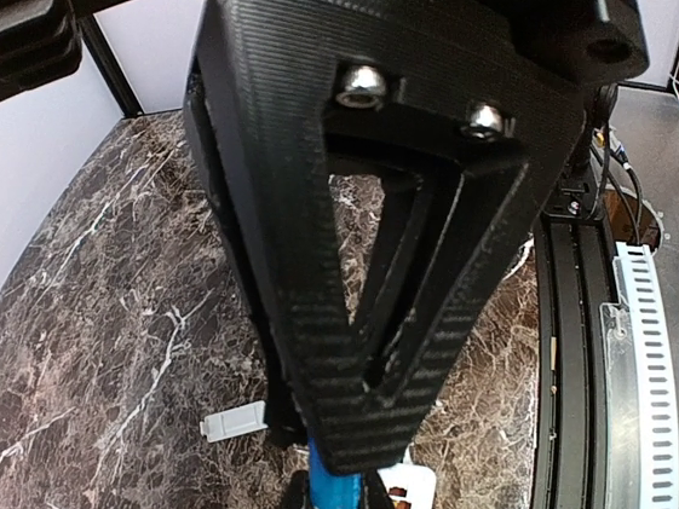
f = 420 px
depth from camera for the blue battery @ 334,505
That's 2.8 in.
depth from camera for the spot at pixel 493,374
That's 11.9 in.
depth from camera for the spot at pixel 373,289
That's 3.4 in.
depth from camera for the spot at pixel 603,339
That's 11.6 in.
